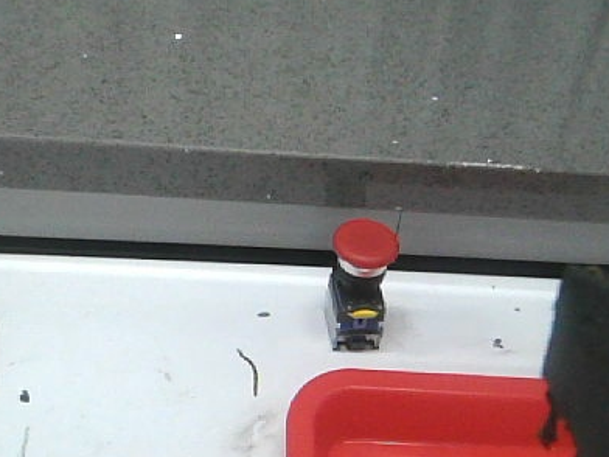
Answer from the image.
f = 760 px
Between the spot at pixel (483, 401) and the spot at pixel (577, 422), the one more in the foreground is the spot at pixel (577, 422).
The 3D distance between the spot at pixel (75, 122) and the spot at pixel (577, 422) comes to 16.9 inches.
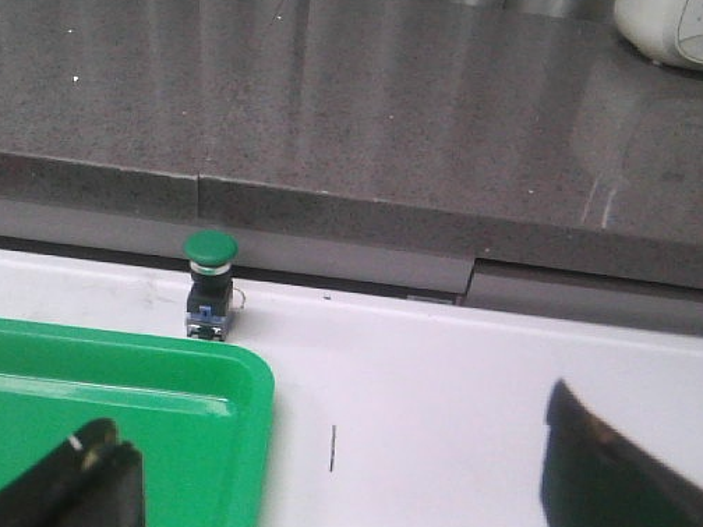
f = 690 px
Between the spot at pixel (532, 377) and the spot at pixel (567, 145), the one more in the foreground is the spot at pixel (532, 377).
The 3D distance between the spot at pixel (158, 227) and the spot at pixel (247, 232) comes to 2.9 inches.
